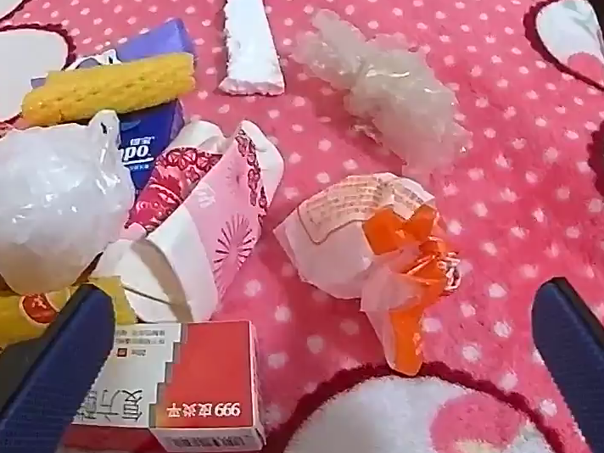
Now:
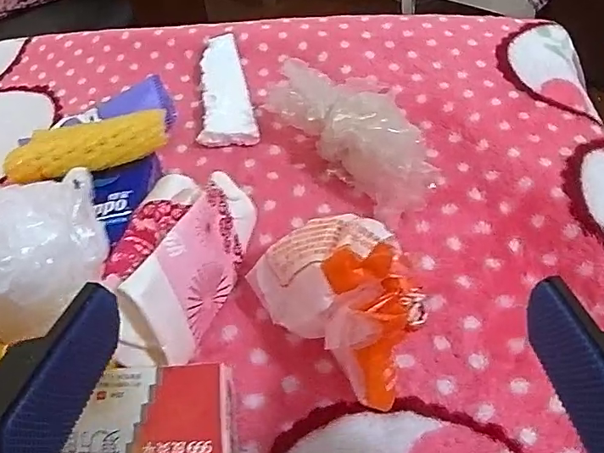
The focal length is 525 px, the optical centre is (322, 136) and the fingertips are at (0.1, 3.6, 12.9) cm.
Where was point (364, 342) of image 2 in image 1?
[403, 306]
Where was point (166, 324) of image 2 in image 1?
[193, 278]
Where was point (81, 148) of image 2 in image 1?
[106, 90]
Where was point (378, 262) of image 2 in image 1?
[419, 224]
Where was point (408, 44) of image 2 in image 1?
[436, 5]
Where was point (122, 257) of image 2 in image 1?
[147, 206]
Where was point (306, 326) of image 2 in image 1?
[340, 285]
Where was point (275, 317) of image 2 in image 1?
[304, 275]
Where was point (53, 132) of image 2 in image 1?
[71, 73]
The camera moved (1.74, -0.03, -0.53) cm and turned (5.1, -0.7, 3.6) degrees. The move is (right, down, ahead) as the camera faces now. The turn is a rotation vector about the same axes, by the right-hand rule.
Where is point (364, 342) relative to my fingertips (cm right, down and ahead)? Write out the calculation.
Match in image 1: (403, 306)
Lens distortion: small
With the camera's turn undone = (403, 306) rotated by (-5.1, 0.7, -3.6) degrees = (425, 354)
Shift in x = 425 - 364 = 61 px
Pixels from centre = 425 - 322 = 103 px
Depth = (focal length · move right - pixels from centre · move ahead) / shift = (525 · 1.74 - 103 · (-0.53)) / 61 = (913.5 - (-54.59)) / 61 = 968.09 / 61 = 15.9 cm
Right of the camera ≈ 1.3 cm
Down from the camera ≈ 6.6 cm
Offset = (right, down, depth) - fingertips = (1.3, 6.6, 15.9) - (0.1, 3.6, 12.9) = (1.2, 3.0, 3.0) cm
Between the fingers? no
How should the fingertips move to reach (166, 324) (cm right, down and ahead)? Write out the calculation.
Match in image 1: (193, 278)
Lens distortion: too large to triangulate
Estimated depth ≈ 17.5 cm
Right of the camera ≈ -5.6 cm
Down from the camera ≈ 6.8 cm
Offset = (right, down, depth) - fingertips = (-5.6, 6.8, 17.5) - (0.1, 3.6, 12.9) = (-5.7, 3.2, 4.6) cm
Between the fingers? no
